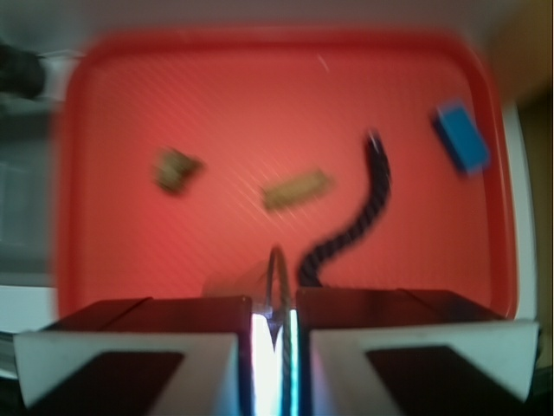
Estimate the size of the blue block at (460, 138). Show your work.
Real size ≈ 6.8 cm
Opposite edges: (444, 107), (478, 170)
Size in pixels = sqrt((478 - 444)^2 + (170 - 107)^2) = 72 px
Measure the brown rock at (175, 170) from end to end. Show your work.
Real size ≈ 3.7 cm
Opposite edges: (165, 191), (184, 153)
Size in pixels = sqrt((184 - 165)^2 + (191 - 153)^2) = 42 px
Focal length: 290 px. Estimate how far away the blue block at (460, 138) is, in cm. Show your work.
Depth = focal length * real size / size in pixels = 290 * 6.8 / 72 = 27.4 cm
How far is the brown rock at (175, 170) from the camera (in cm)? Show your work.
Depth = focal length * real size / size in pixels = 290 * 3.7 / 42 = 25.5 cm
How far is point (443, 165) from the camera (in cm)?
26.8
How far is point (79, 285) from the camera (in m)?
0.24
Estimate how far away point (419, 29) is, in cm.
25.7
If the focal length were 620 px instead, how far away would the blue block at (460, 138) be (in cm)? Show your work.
Depth = focal length * real size / size in pixels = 620 * 6.8 / 72 = 58.6 cm
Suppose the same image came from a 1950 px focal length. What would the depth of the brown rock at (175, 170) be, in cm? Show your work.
Depth = focal length * real size / size in pixels = 1950 * 3.7 / 42 = 171.8 cm
